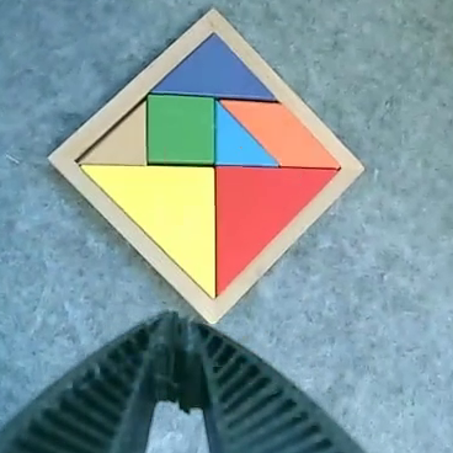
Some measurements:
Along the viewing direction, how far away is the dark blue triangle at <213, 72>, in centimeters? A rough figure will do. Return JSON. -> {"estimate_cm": 30}
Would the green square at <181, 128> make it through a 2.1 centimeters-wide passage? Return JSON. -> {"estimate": false}
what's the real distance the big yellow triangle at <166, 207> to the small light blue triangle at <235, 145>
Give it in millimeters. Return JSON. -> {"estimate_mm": 50}
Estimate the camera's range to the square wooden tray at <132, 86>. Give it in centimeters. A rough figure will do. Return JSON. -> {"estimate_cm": 29}
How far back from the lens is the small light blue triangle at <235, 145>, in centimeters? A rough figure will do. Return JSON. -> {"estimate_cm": 30}
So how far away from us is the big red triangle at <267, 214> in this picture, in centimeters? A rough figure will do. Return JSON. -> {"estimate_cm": 30}
